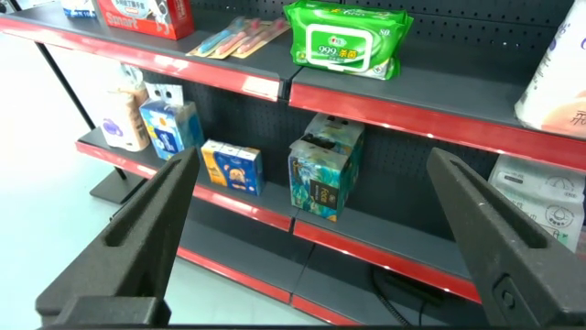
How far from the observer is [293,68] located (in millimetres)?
570

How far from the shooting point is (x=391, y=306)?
0.990 metres

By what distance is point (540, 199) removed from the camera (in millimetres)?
693

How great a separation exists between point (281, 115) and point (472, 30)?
523mm

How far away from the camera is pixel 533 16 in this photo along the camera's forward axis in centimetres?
57.1

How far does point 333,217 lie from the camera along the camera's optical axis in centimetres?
78.8

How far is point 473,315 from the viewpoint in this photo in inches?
38.21

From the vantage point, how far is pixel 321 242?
788 millimetres

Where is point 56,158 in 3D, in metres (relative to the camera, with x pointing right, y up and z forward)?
(-1.272, 0.066, 1.616)

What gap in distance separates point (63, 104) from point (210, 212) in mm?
1446

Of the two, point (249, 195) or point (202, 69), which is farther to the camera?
point (249, 195)

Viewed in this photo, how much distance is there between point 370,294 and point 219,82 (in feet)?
2.765

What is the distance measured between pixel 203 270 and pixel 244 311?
227mm

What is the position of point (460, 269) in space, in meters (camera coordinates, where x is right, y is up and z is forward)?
(0.395, -0.235, 0.708)

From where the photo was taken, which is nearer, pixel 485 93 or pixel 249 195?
pixel 485 93

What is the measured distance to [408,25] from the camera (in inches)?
18.98

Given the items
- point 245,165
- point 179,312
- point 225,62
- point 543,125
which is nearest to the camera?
point 543,125

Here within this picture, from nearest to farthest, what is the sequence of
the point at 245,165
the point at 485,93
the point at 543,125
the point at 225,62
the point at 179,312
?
the point at 543,125 → the point at 485,93 → the point at 225,62 → the point at 245,165 → the point at 179,312

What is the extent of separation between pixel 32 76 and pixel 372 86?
2.602m

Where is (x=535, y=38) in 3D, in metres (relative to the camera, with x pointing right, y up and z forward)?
(0.476, 0.259, 0.588)

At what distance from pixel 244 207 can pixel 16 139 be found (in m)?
1.714

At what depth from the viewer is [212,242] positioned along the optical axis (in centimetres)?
113.7

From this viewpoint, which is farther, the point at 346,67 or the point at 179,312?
the point at 179,312
